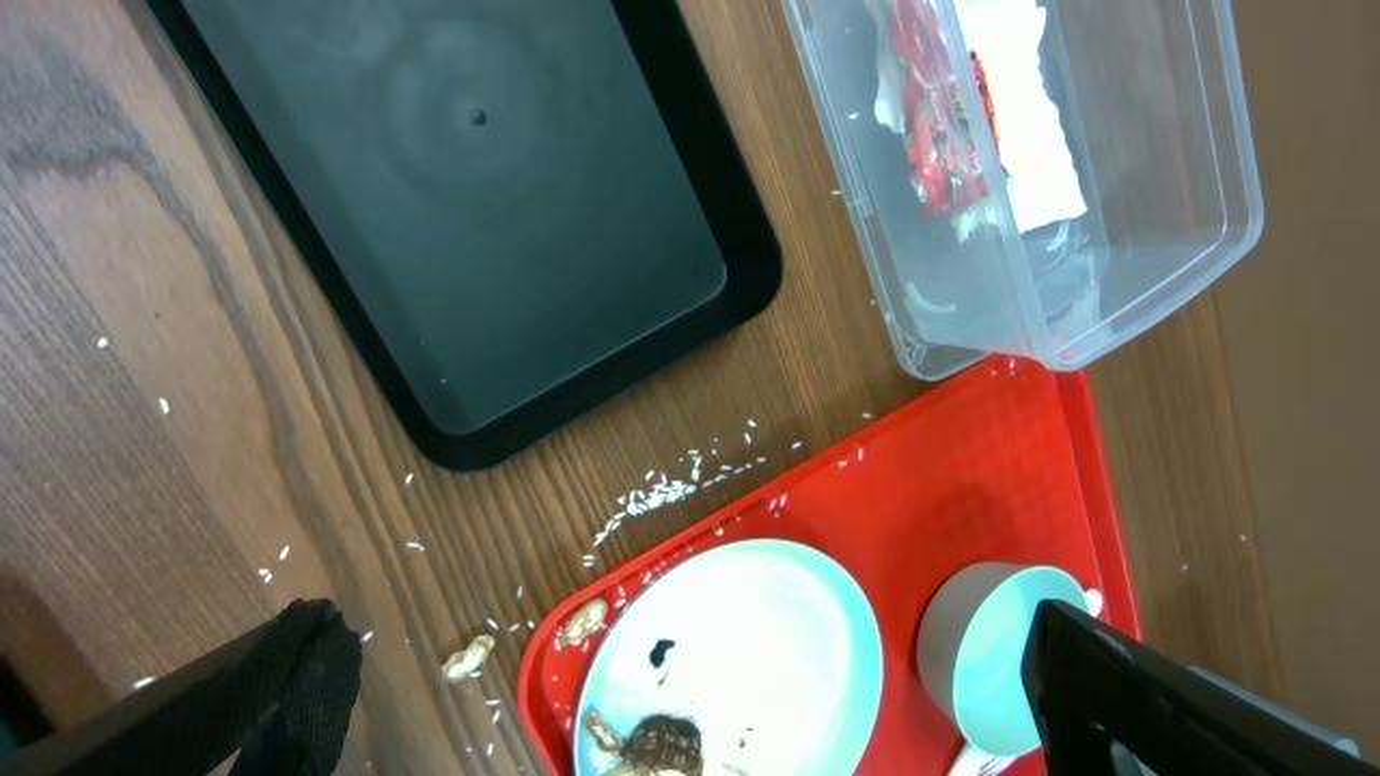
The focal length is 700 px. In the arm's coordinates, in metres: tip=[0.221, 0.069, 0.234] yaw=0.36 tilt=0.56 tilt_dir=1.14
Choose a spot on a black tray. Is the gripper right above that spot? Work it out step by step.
Black tray: at (533, 352)
Where the gripper would land: (465, 423)
Gap right in the picture ≈ 0.031 m
Gap up in the picture ≈ 0.032 m
Picture right, in the arm's axes = (cos(yaw), sin(yaw)) = (cos(0.36), sin(0.36)) = (0.936, 0.352)
Picture up, in the arm's axes = (-sin(yaw), cos(yaw)) = (-0.352, 0.936)
Move = gap right × picture right + gap up × picture up = 0.031 × (0.936, 0.352) + 0.032 × (-0.352, 0.936) = (0.018, 0.041) m
Target = tip + move = (0.221, 0.069) + (0.018, 0.041) = (0.239, 0.110) m
Distance to move = √(0.018² + 0.041²) = 0.045 m
Lined up (within 0.02 m)? 0.045 ≥ 0.02, so no
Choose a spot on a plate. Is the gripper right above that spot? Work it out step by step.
Plate: at (740, 649)
Where the gripper would land: (465, 423)
Gap right in the picture ≈ 0.142 m
Gap up in the picture ≈ -0.130 m
Picture right, in the arm's axes = (cos(yaw), sin(yaw)) = (cos(0.36), sin(0.36)) = (0.936, 0.352)
Picture up, in the arm's axes = (-sin(yaw), cos(yaw)) = (-0.352, 0.936)
Move = gap right × picture right + gap up × picture up = 0.142 × (0.936, 0.352) + (-0.130) × (-0.352, 0.936) = (0.179, -0.072) m
Target = tip + move = (0.221, 0.069) + (0.179, -0.072) = (0.400, -0.003) m
Distance to move = √(0.179² + (-0.072)²) = 0.193 m
Lined up (within 0.02 m)? 0.193 ≥ 0.02, so no
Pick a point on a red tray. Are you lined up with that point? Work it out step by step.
Red tray: at (964, 483)
Where the gripper would land: (465, 423)
Gap right in the picture ≈ 0.307 m
Gap up in the picture ≈ -0.051 m
Picture right, in the arm's axes = (cos(yaw), sin(yaw)) = (cos(0.36), sin(0.36)) = (0.936, 0.352)
Picture up, in the arm's axes = (-sin(yaw), cos(yaw)) = (-0.352, 0.936)
Move = gap right × picture right + gap up × picture up = 0.307 × (0.936, 0.352) + (-0.051) × (-0.352, 0.936) = (0.305, 0.060) m
Target = tip + move = (0.221, 0.069) + (0.305, 0.060) = (0.526, 0.129) m
Distance to move = √(0.305² + 0.060²) = 0.311 m
Lined up (within 0.02 m)? 0.311 ≥ 0.02, so no
